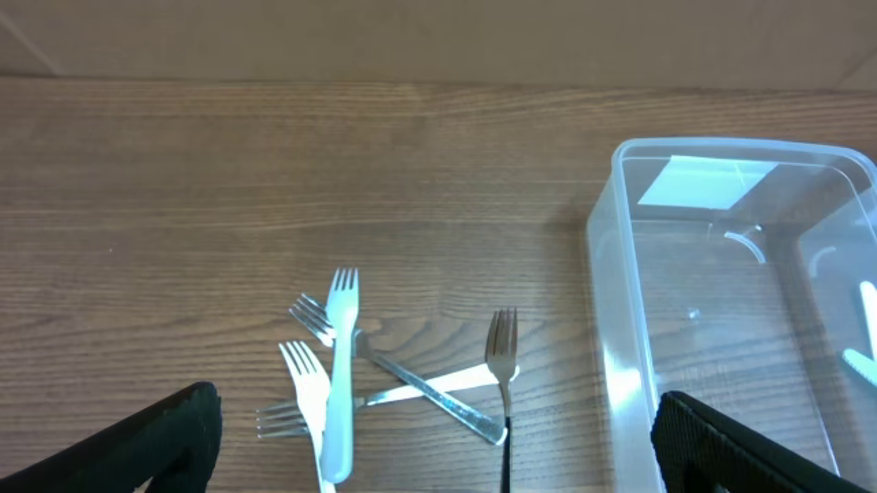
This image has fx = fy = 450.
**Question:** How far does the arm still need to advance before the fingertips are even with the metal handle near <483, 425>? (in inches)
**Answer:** Roughly 6.5 in ahead of the tips.

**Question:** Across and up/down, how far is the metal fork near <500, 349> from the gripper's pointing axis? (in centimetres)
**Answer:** In the gripper's own frame, pointing the fingers straight at the metal fork near <500, 349> calls for a shift of 4.8 cm to the right and 15.5 cm down.

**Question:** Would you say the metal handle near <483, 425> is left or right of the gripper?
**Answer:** My answer: right.

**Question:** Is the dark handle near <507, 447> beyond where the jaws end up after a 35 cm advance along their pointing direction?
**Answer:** no

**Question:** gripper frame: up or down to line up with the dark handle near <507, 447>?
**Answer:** For pointing at the dark handle near <507, 447>, the required vertical shift in gripper coordinates is down.

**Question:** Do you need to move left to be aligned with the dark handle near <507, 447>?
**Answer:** no

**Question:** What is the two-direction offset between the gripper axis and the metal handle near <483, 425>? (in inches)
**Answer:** To center the metal handle near <483, 425> on the tool axis, the gripper moves 1.3 in to the right and 7.5 in down.

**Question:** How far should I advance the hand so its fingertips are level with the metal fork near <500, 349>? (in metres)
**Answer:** Estimated 0.210 m.

